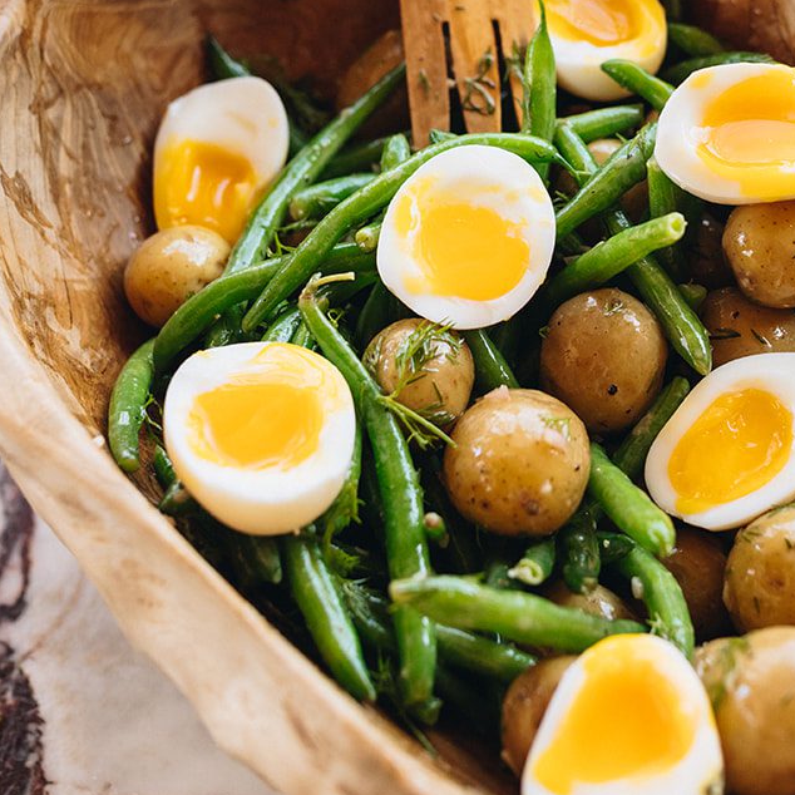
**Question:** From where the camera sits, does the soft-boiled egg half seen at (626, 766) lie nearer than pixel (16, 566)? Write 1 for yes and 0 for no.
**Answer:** 1

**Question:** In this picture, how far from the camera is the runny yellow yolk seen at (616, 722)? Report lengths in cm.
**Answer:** Looks like 40.5cm.

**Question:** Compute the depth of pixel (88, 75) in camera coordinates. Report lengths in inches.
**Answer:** Maybe 20.9in.

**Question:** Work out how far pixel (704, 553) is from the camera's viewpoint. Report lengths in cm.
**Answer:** The camera is 46.6cm from pixel (704, 553).

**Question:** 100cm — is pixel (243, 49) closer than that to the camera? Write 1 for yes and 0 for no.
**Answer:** 1

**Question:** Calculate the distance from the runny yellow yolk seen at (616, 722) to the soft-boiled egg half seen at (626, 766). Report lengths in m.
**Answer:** They're about 0.009m apart.

